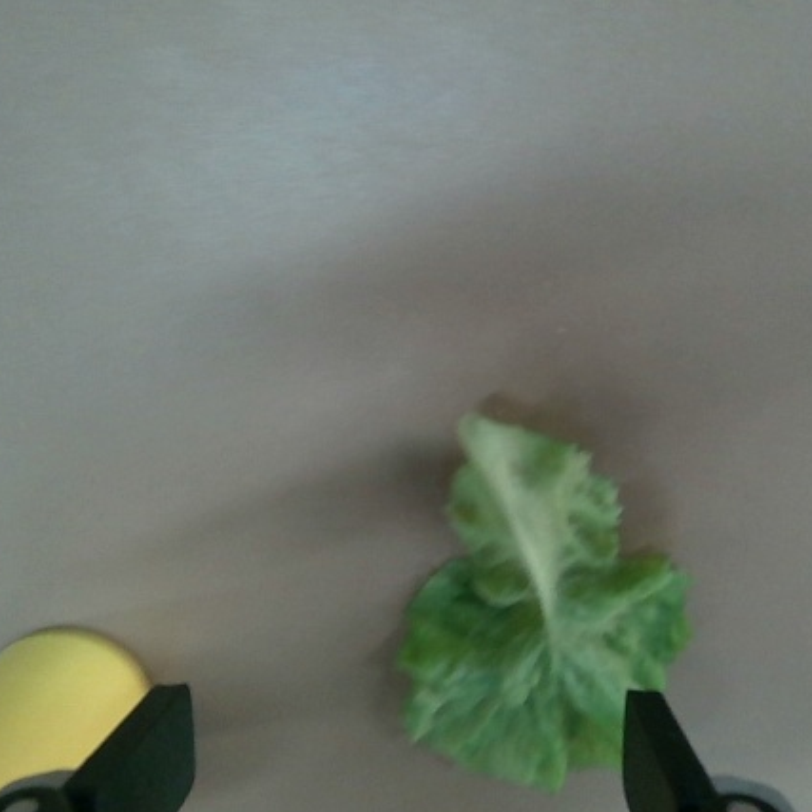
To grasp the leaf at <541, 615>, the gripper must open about 10.7cm.
